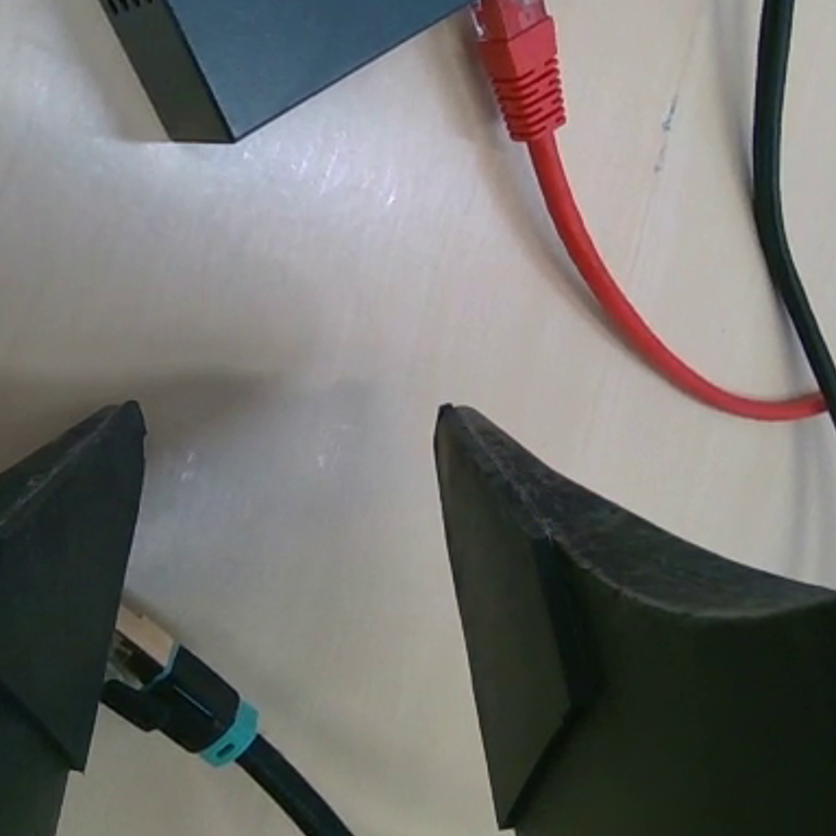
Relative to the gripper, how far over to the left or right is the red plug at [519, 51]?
45 millimetres to the right
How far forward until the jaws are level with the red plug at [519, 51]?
64 millimetres
